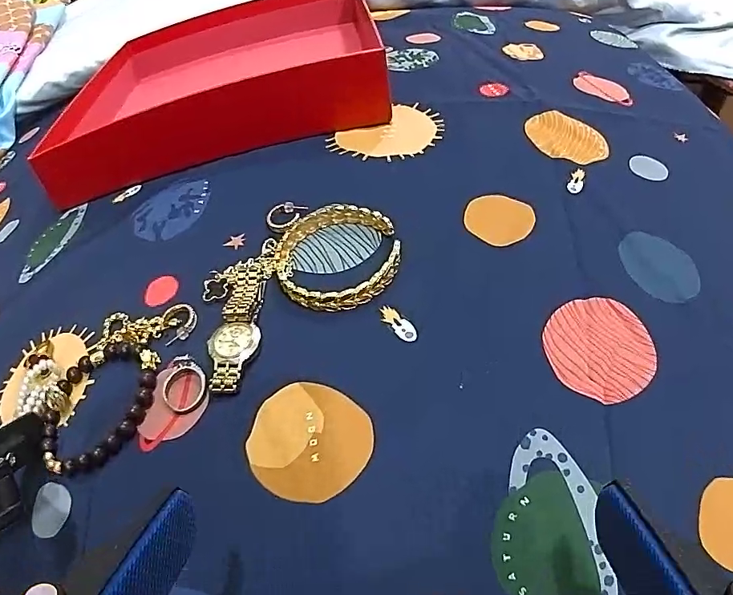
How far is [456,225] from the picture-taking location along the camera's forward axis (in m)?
0.231

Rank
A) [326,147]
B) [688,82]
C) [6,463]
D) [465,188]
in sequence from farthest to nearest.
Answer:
[688,82]
[326,147]
[465,188]
[6,463]

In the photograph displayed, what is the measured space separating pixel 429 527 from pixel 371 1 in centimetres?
50.0

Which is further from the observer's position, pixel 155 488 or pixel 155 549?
pixel 155 488

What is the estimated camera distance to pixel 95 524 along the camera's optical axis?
0.518 ft

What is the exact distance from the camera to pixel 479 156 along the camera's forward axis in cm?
26.5

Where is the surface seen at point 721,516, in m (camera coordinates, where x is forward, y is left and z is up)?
(0.125, -0.120, -0.071)

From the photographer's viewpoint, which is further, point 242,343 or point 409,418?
point 242,343

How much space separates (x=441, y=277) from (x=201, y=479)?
127 mm

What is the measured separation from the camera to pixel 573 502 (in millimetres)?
140

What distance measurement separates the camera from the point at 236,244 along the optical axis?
0.813ft

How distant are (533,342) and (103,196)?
0.289m

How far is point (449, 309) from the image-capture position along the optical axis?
199 millimetres

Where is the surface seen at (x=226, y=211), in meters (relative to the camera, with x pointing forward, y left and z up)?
(0.265, 0.077, 0.048)

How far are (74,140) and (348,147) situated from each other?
176mm

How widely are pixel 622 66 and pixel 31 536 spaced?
49.7 centimetres

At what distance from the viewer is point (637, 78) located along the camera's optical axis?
0.329 metres

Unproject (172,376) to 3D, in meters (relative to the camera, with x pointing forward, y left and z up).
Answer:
(0.197, 0.082, -0.032)

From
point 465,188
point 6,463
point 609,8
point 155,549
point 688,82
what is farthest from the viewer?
point 688,82

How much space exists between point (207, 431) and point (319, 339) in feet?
0.189

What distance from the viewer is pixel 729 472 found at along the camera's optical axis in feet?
0.438

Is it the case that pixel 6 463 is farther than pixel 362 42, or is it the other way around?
pixel 362 42

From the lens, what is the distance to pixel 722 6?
0.439m
